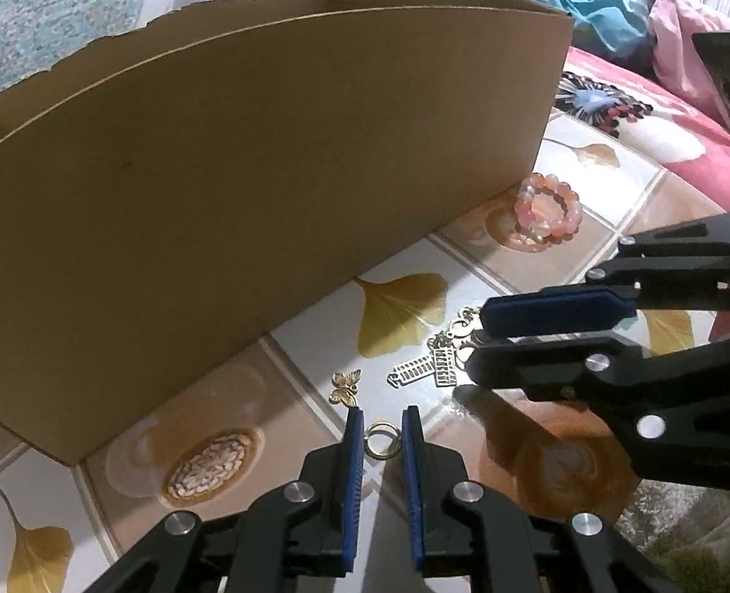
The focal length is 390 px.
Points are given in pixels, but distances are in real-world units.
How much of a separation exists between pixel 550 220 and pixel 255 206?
0.536ft

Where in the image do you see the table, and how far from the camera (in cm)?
(318, 327), 15.5 cm

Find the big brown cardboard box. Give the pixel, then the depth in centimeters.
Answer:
(230, 188), 9.7 centimeters

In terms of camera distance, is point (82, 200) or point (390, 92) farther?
point (390, 92)

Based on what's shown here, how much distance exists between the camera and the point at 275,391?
13.6 centimetres

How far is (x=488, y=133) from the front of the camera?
16.2cm

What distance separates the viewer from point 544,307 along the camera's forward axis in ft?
0.403

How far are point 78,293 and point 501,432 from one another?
0.139 meters

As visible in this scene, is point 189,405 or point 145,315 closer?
point 145,315

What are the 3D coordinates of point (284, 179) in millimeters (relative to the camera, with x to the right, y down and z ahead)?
(-24, -34, 108)

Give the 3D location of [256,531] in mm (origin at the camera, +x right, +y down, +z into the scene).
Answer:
(-22, 45, 62)

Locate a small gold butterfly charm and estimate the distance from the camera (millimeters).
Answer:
(346, 386), 137 millimeters

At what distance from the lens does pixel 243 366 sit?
0.470 feet

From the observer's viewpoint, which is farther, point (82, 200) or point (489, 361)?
point (489, 361)

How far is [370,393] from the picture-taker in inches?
5.36

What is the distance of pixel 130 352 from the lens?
10.5cm

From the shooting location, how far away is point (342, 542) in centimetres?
6.5

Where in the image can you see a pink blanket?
(714, 138)

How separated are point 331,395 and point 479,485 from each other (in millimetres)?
71

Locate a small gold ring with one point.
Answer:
[381, 441]

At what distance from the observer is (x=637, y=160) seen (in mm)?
224

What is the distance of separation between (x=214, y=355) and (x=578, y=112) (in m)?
0.362
